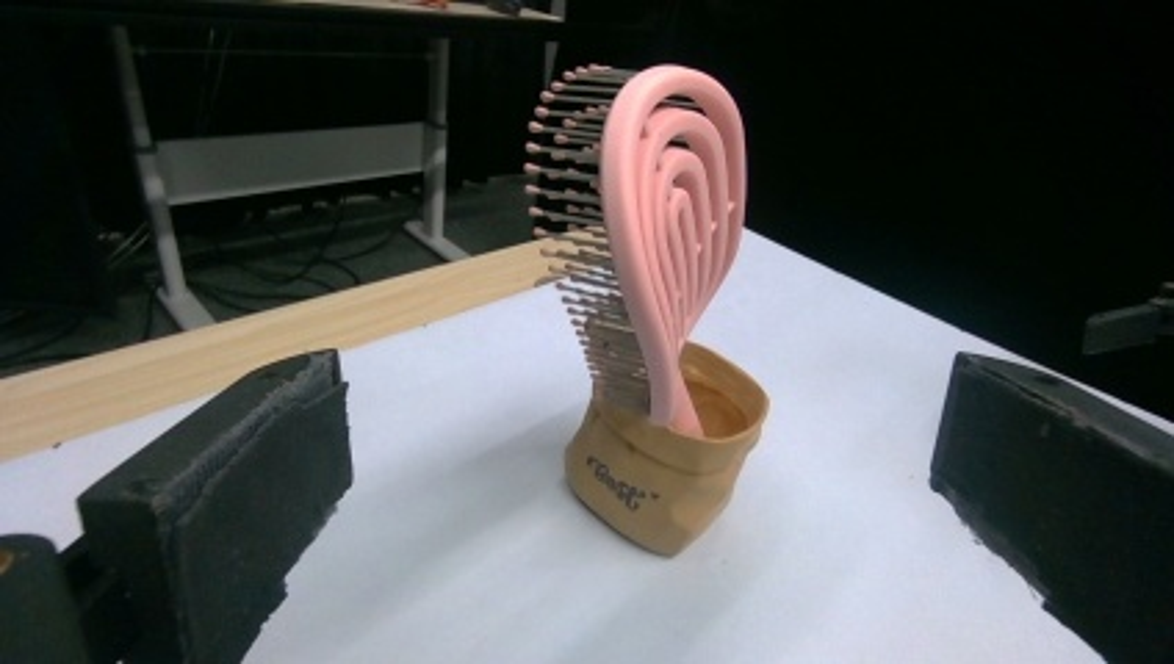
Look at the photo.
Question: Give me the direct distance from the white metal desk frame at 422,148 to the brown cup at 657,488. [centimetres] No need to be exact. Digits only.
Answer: 173

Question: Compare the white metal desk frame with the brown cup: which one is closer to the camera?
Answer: brown cup

